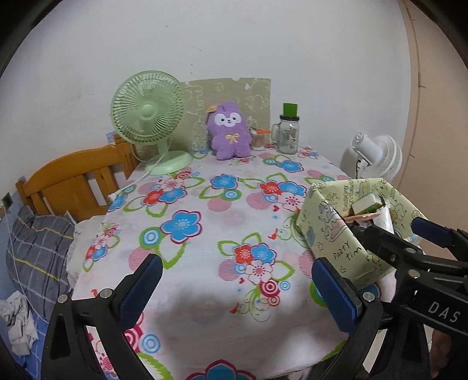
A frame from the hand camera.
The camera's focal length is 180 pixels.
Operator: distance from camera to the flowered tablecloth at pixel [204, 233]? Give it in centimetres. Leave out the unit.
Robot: 32.2
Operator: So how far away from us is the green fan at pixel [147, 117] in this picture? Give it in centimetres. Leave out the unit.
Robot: 38.4
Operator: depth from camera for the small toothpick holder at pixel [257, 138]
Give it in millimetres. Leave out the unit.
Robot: 628
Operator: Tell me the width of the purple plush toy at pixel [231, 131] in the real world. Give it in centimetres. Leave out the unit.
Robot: 12.6
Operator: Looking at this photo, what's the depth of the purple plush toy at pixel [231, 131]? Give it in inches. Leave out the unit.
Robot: 22.1
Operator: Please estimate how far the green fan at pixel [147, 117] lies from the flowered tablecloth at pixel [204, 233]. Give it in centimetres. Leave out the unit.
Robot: 33.3
